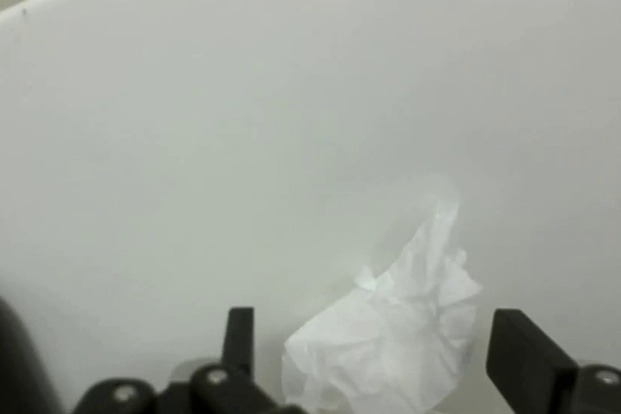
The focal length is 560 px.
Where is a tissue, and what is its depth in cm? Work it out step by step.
Position in the image: (374, 357)
Endpoints: (355, 283), (451, 390)
Span in the image = sqrt((451 - 355)**2 + (390 - 283)**2) = 144 px
Real span ~ 5.0 cm
Distance from the camera = focal length * real span / span in the image = 560 * 5.0 / 144 = 19.4 cm
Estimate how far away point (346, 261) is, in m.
0.202
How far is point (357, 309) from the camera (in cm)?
20.0
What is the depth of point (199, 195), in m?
0.199
